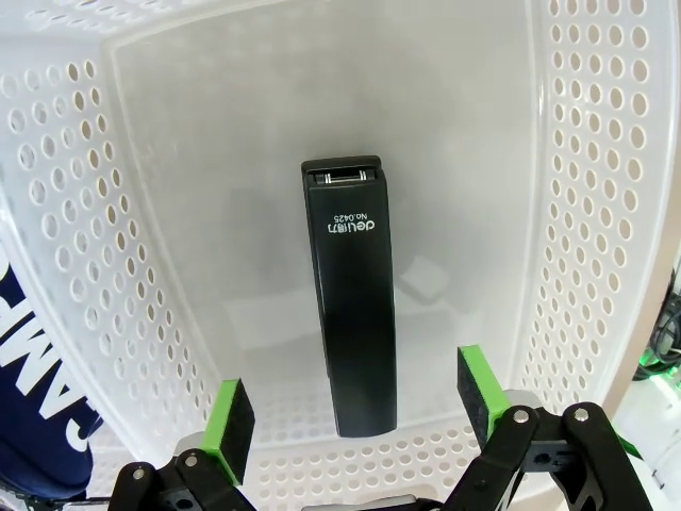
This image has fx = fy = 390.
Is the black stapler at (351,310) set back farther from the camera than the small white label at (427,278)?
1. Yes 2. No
2. No
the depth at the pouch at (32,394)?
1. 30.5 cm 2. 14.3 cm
2. 14.3 cm
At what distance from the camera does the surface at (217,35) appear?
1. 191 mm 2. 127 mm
2. 127 mm
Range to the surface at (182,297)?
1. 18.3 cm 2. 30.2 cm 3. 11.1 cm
1. 18.3 cm
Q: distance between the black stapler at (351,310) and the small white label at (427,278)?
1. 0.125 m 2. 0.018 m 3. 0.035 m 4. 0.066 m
4. 0.066 m
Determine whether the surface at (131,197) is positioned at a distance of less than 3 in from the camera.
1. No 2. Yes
1. No
